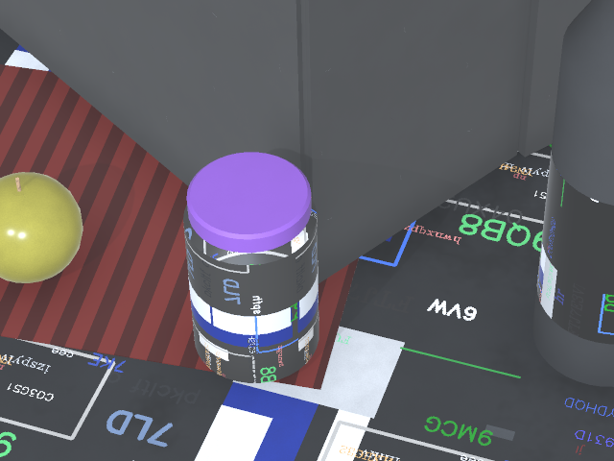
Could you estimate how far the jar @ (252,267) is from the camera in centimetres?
Close to 105.7 centimetres.
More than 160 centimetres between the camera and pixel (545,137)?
No.
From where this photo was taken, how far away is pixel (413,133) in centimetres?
The camera is 117.5 centimetres from pixel (413,133).
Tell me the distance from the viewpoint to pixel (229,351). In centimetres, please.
It's 111.4 centimetres away.
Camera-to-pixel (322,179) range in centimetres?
Somewhere near 113.4 centimetres.
